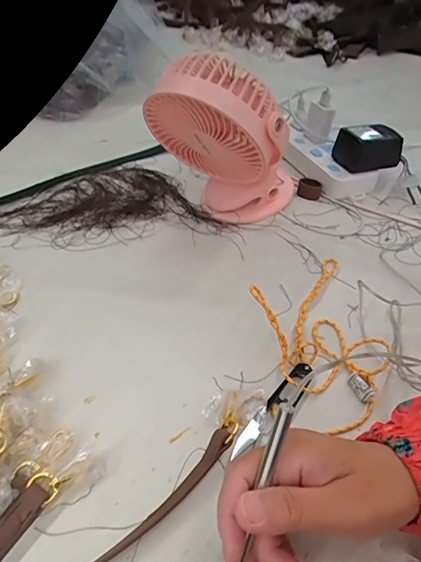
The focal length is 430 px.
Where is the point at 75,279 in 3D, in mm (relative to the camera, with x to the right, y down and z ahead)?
(-146, -2, 458)

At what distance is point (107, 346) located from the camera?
0.401 meters

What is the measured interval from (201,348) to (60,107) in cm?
48.0

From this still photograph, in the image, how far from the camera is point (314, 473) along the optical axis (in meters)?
0.236

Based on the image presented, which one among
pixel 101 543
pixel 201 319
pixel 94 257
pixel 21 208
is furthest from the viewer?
pixel 21 208

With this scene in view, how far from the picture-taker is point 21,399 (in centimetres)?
32.9

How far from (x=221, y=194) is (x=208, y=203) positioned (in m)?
0.026

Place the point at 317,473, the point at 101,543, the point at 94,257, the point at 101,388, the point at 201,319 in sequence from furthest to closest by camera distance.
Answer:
the point at 94,257 > the point at 201,319 > the point at 101,388 > the point at 101,543 > the point at 317,473

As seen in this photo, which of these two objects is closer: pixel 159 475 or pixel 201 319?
pixel 159 475

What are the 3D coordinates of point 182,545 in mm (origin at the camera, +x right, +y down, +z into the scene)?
(-19, 177, 284)

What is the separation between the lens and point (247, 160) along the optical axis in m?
0.430

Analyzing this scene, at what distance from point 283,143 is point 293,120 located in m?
0.181

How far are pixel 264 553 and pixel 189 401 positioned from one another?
0.141 metres

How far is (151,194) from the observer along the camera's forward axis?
542 mm

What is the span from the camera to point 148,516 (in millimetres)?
296

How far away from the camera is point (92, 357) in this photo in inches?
15.40

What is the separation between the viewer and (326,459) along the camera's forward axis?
0.240 m

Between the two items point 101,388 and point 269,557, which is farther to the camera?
point 101,388

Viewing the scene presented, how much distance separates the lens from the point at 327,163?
53.8 centimetres

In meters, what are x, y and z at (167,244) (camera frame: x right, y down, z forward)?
(-0.049, -0.042, 0.489)

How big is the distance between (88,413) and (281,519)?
0.630 ft

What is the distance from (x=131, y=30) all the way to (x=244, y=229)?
1.468 feet
